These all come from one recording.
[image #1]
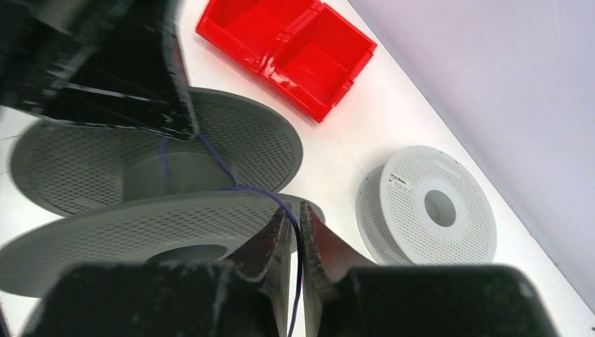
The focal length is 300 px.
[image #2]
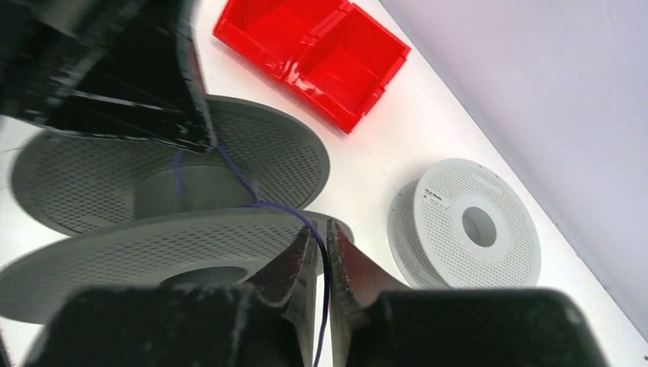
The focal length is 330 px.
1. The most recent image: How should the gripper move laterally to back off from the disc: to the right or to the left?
right
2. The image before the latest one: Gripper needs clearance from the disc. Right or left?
right
